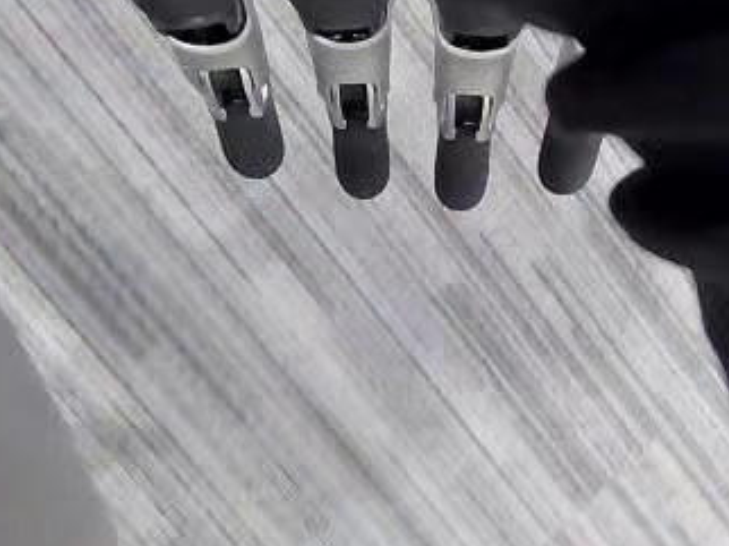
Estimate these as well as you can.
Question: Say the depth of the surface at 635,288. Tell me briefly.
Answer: Its depth is about 0.547 metres.

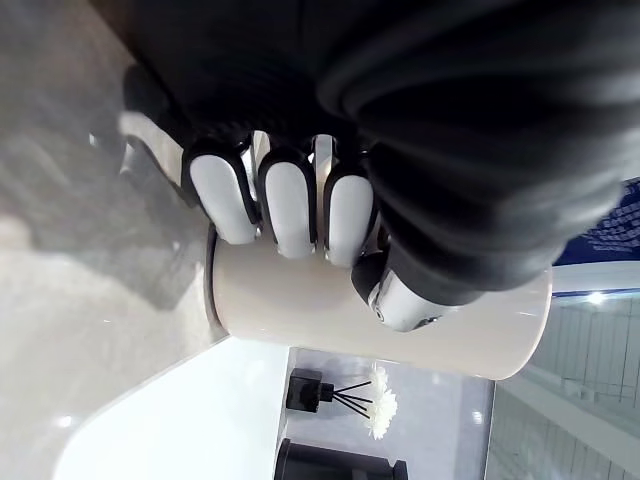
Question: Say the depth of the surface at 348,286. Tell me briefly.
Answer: Its depth is about 0.130 metres.

